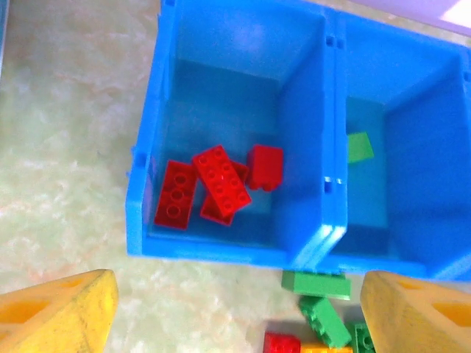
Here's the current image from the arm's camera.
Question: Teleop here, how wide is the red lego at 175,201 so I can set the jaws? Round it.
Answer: About 0.03 meters

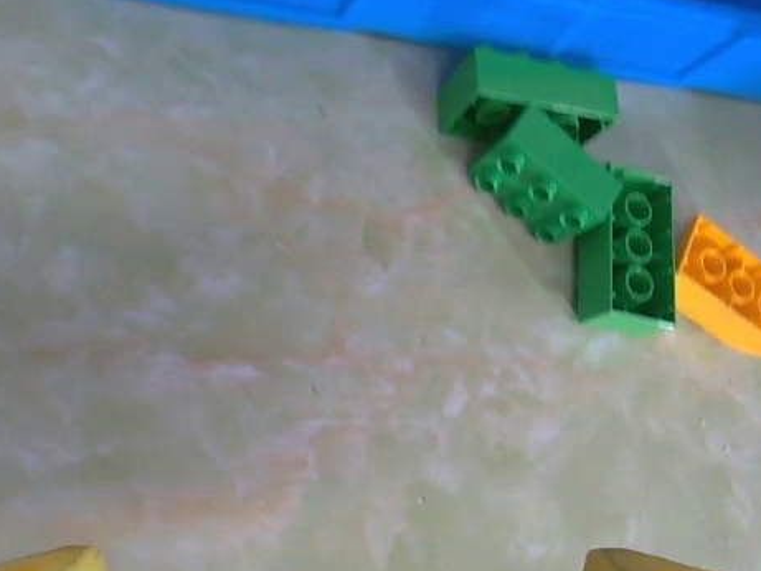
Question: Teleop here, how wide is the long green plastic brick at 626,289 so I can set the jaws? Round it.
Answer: About 0.04 meters

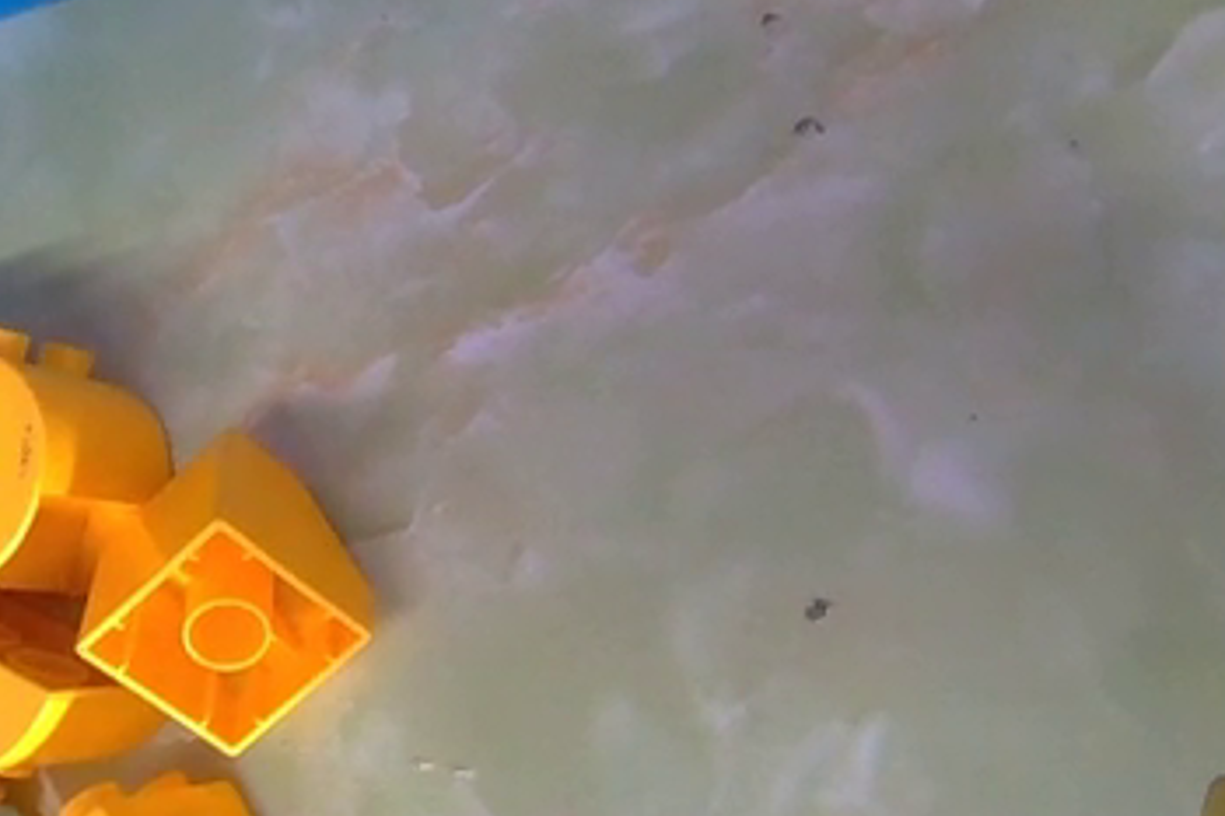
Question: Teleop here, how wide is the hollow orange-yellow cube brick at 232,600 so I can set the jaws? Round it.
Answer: About 0.04 meters

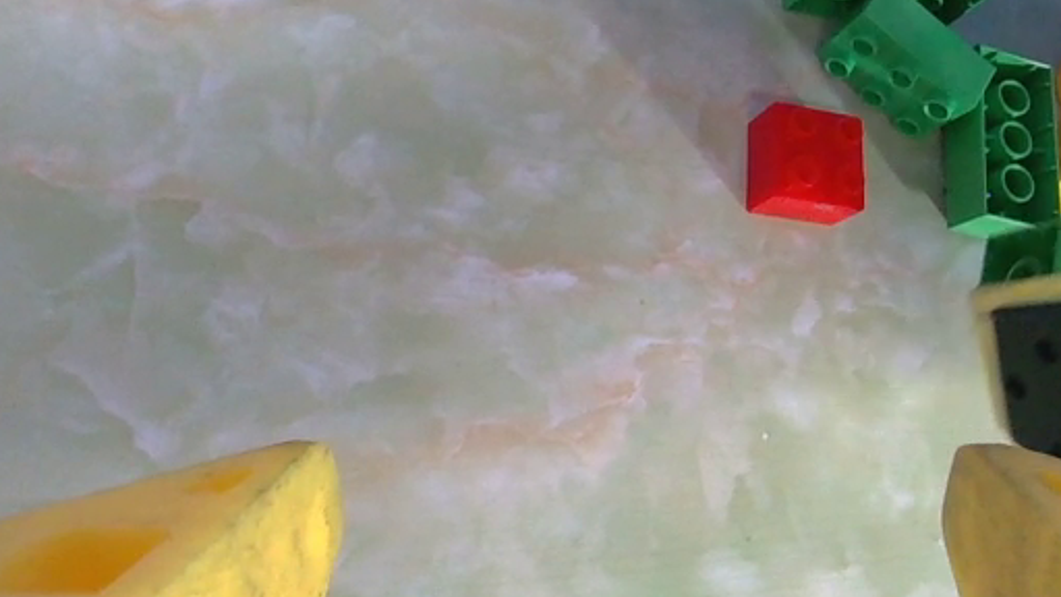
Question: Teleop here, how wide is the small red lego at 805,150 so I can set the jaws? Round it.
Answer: About 0.04 meters

